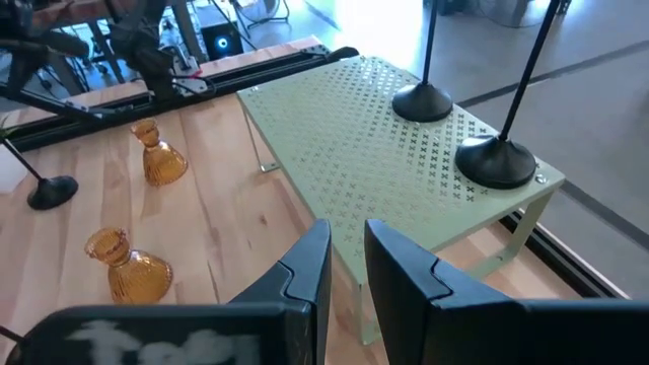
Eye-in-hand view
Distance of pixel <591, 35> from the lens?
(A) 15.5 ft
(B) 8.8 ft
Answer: B
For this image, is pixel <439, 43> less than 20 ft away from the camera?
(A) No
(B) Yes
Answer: B
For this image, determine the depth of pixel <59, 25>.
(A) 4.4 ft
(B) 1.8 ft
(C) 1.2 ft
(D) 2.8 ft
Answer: A
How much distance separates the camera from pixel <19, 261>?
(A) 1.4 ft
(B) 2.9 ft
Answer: A
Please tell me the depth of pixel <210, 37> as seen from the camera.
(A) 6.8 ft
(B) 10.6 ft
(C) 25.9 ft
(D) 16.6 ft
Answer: A
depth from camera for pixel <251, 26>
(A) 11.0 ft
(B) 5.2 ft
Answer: A
